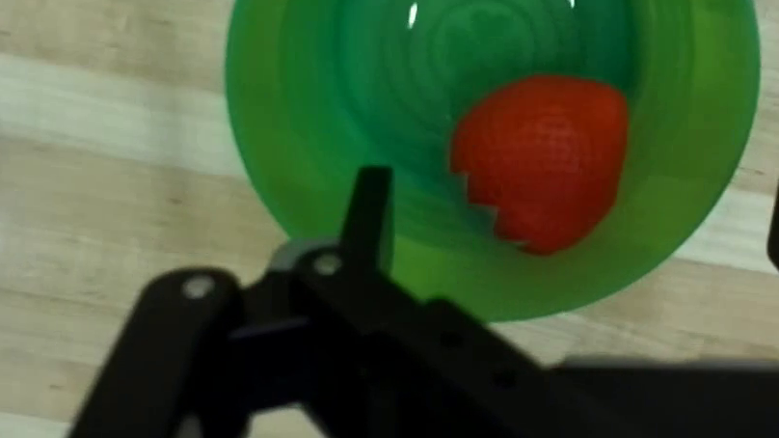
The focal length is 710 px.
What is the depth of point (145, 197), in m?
0.222
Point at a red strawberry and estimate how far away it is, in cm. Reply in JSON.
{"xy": [549, 155], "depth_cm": 16.9}
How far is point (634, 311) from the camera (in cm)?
23.5
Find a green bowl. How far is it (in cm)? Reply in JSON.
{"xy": [487, 2], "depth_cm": 19.4}
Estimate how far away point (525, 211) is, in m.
0.173
